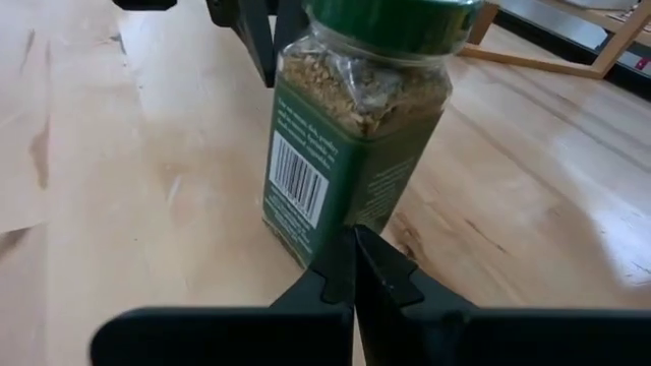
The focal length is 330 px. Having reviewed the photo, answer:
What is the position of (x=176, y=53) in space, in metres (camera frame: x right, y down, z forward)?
(-0.113, -0.100, 0.253)

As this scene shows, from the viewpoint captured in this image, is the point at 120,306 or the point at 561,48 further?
the point at 561,48

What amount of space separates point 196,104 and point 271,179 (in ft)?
0.364

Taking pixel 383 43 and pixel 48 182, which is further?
pixel 48 182

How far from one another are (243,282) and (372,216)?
5.7 centimetres

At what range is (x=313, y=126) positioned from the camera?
100 millimetres

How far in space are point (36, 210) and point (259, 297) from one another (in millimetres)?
99

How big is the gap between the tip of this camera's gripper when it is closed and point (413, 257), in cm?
5.8

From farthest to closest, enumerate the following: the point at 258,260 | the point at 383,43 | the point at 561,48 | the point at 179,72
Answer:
the point at 561,48 → the point at 179,72 → the point at 258,260 → the point at 383,43

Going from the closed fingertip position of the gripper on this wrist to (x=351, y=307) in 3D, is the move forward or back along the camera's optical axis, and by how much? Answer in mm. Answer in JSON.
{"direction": "back", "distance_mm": 52}

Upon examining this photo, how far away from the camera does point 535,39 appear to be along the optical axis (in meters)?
0.489

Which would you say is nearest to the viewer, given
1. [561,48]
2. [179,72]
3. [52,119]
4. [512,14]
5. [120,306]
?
[120,306]

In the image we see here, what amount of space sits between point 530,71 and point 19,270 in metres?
0.476

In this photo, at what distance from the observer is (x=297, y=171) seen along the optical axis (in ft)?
0.374

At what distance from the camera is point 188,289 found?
124 millimetres

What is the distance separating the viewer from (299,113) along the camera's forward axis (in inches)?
4.01

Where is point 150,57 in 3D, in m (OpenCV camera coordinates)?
(-0.127, -0.092, 0.240)

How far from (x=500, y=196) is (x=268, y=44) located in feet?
0.531

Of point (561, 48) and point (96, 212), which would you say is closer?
point (96, 212)

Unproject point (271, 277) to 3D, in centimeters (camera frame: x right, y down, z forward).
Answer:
(-2.1, 3.8, 13.4)

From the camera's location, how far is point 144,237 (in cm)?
13.5

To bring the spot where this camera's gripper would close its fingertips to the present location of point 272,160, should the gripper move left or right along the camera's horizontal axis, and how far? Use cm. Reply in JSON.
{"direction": "left", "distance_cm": 3.0}

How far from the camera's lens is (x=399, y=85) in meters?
0.089

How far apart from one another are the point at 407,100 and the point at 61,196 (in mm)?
148

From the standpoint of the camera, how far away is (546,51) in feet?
1.543

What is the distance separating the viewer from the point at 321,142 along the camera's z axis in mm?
99

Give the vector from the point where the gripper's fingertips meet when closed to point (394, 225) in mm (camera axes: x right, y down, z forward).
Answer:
(25, 3, 59)
